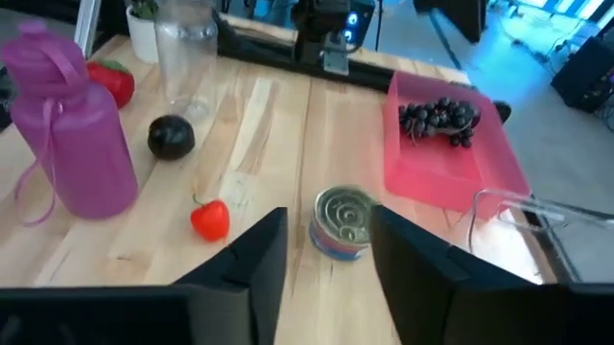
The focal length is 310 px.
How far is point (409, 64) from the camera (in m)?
0.745
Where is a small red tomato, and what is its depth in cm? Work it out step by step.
Position in the image: (212, 219)
Edge pixels: (205, 203), (217, 240)
Apparent span = √((217 − 205)² + (240 − 203)²) = 39 px
Real span ≈ 4.3 cm
Distance = focal length × real span / apparent span = 310 × 4.3 / 39 = 34.2 cm
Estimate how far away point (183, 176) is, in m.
0.393
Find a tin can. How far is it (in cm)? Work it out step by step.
Position in the image: (342, 222)
Edge pixels: (336, 258), (345, 186)
Apparent span = √((345 − 336)² + (258 − 186)²) = 73 px
Real span ≈ 8.5 cm
Distance = focal length × real span / apparent span = 310 × 8.5 / 73 = 36.1 cm
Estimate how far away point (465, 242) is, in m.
0.415
